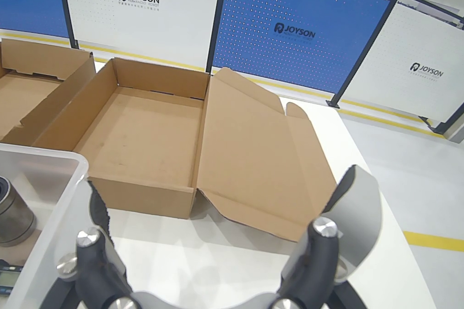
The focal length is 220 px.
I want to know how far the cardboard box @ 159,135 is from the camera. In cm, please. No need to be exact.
41 cm

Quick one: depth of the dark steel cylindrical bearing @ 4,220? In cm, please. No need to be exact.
21 cm

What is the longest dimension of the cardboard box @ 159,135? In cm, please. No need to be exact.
48 cm

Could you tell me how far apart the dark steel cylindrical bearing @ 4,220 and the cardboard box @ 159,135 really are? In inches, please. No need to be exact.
10 in

